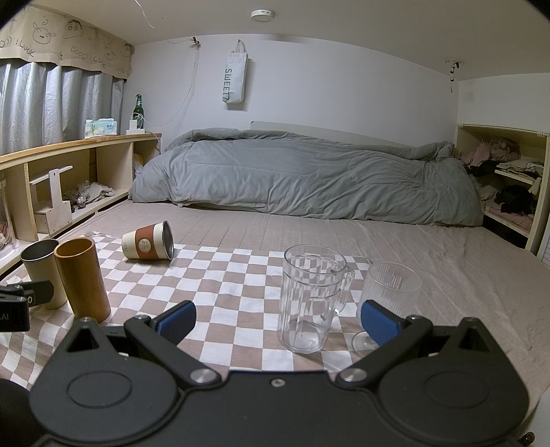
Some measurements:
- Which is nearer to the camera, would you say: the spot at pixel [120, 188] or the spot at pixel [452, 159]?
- Between the spot at pixel [120, 188] and the spot at pixel [452, 159], the one that comes first in depth is the spot at pixel [120, 188].
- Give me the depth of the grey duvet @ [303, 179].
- The camera is separated from the grey duvet @ [303, 179] by 113.4 centimetres.
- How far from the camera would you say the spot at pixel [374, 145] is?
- From the viewpoint of this photo, the spot at pixel [374, 145] is 134.0 centimetres away.
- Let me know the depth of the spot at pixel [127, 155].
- The spot at pixel [127, 155] is at a depth of 106.6 centimetres.
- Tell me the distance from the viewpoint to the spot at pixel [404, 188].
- Relative to the camera, the spot at pixel [404, 188] sits at a depth of 117.0 centimetres.
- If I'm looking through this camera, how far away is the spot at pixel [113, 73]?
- Along the camera's viewing axis, the spot at pixel [113, 73] is 101.6 centimetres out.
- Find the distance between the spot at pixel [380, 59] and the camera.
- Looking through the camera, the spot at pixel [380, 59] is about 120.4 centimetres away.
